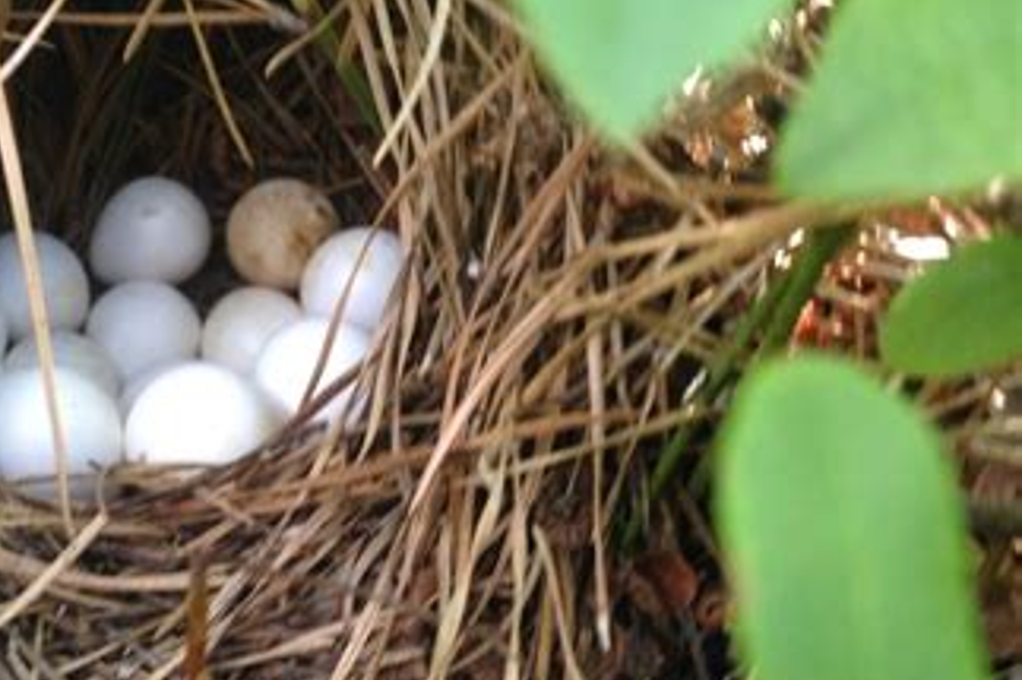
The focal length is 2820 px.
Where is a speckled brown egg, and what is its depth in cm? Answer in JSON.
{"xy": [276, 232], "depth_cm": 64.6}
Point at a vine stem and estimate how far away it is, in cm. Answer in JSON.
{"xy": [817, 245], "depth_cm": 41.9}
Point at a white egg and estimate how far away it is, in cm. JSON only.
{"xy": [33, 431], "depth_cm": 57.3}
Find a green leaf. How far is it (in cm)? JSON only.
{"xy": [855, 605], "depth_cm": 26.7}
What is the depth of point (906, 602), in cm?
26.8
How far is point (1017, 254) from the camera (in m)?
0.35
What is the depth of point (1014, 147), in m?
0.28
